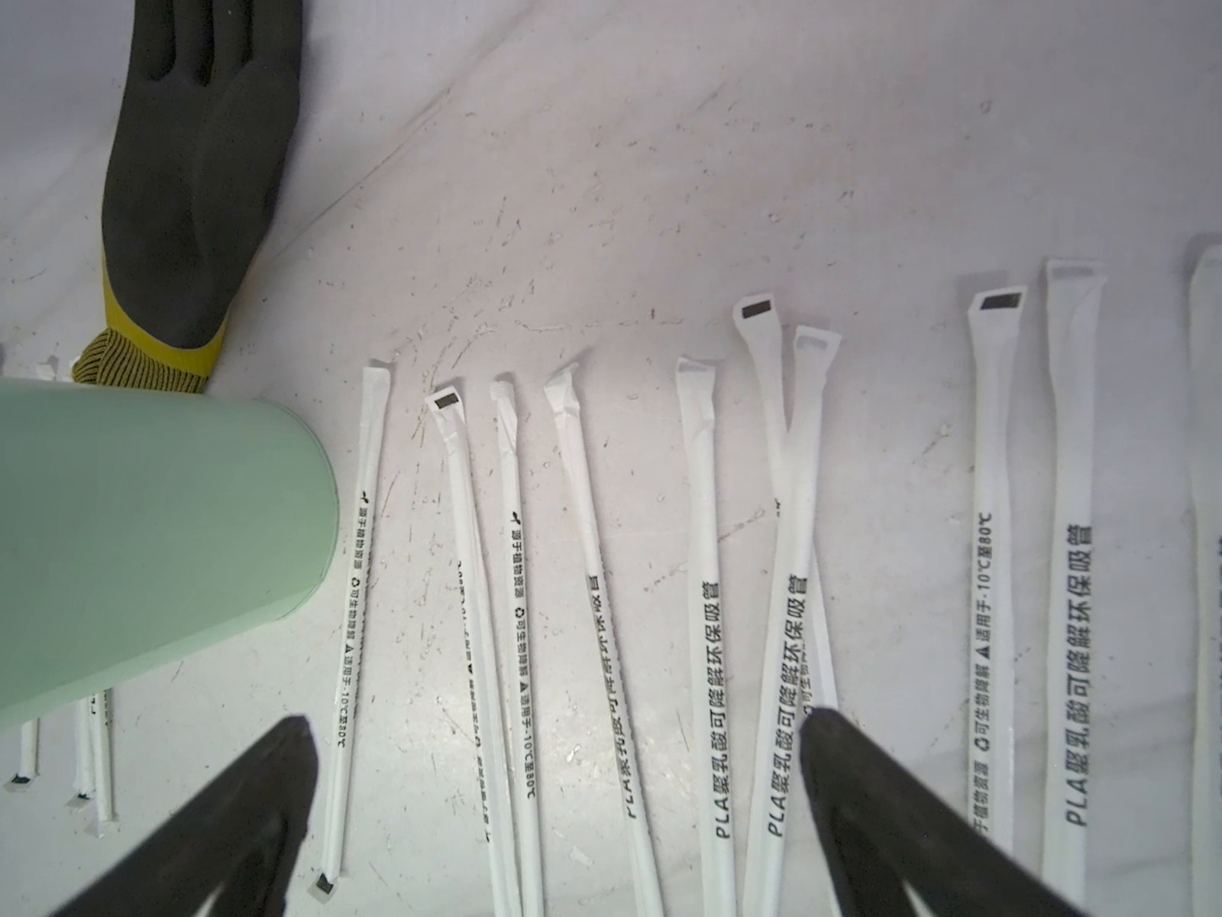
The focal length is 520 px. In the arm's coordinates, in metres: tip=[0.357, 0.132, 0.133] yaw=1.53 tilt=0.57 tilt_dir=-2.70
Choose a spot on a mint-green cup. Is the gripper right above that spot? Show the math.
Mint-green cup: pixel (66, 533)
Spot straight below the gripper: (637, 595)
Gap right in the image ≈ -0.139 m
Gap up in the image ≈ 0.029 m
Image right, in the arm's axes = (cos(yaw), sin(yaw)) = (cos(1.53), sin(1.53)) = (0.041, 0.999)
Image up, in the arm's axes = (-sin(yaw), cos(yaw)) = (-0.999, 0.041)
Move = gap right * image right + gap up * image up = -0.139 * (0.041, 0.999) + 0.029 * (-0.999, 0.041) = (-0.035, -0.138) m
New position = tip + move = (0.357, 0.132) + (-0.035, -0.138) = (0.322, -0.006) m
Distance to move = sqrt((-0.035)^2 + (-0.138)^2) = 0.142 m
Lined up (within 0.02 m)? 0.142 >= 0.02, so no
